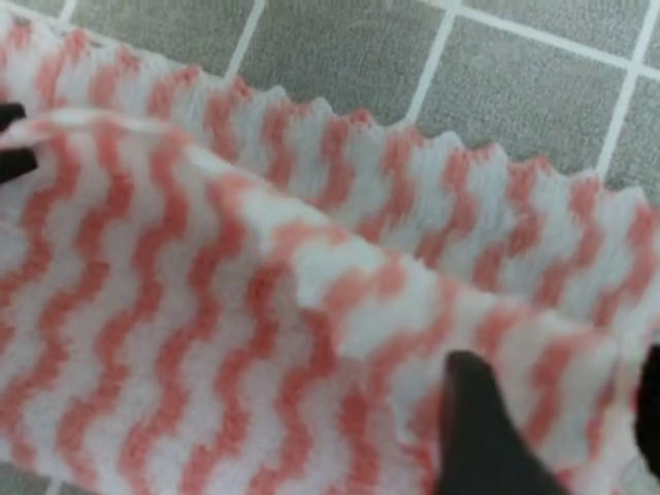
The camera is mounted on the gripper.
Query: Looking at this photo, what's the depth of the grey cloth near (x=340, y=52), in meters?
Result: 0.168 meters
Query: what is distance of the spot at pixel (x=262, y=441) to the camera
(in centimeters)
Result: 14.9 centimeters
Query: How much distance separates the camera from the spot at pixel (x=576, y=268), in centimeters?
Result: 15.6 centimeters
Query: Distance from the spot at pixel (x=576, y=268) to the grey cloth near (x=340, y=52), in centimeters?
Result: 8.3 centimeters
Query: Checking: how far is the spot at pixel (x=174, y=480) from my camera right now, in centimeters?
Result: 14.7 centimeters
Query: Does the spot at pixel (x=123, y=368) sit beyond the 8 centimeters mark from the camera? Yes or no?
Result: yes
